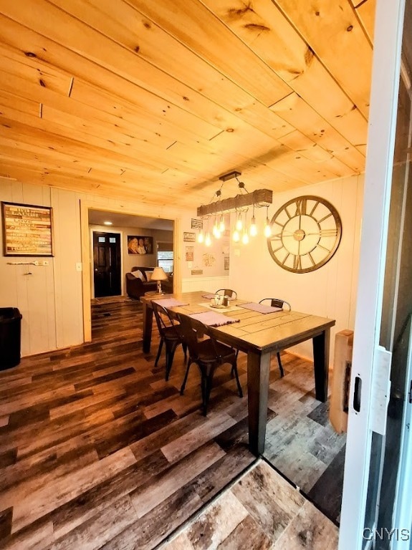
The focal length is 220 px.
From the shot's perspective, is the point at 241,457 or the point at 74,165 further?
the point at 74,165

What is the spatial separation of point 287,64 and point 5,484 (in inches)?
110

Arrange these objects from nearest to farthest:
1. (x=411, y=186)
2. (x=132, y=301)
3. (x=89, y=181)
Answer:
1. (x=411, y=186)
2. (x=89, y=181)
3. (x=132, y=301)

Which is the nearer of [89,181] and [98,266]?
[89,181]

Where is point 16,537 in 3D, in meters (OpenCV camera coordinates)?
(-0.93, 1.29, 1.08)

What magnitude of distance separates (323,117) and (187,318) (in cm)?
181

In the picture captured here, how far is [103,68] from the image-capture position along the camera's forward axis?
1088 mm

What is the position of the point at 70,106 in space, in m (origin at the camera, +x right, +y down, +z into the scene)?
(-0.85, -1.05, 1.37)

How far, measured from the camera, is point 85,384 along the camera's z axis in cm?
236

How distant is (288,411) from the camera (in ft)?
6.51

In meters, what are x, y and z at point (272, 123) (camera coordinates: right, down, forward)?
(0.46, -1.03, 1.50)

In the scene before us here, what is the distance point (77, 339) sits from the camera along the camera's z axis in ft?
11.1

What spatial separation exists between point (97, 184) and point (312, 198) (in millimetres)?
2831

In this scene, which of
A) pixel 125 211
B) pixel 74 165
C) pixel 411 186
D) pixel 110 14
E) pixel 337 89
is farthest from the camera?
pixel 125 211

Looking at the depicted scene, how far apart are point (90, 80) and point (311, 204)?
8.71ft

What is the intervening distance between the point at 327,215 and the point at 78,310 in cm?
378

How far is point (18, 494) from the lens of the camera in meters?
1.27

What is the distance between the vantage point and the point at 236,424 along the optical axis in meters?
1.82

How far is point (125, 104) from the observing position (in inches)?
52.7

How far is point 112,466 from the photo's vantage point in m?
1.44

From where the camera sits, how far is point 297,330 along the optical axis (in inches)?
71.4

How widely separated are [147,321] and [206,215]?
1.68 metres

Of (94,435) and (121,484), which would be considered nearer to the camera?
(121,484)
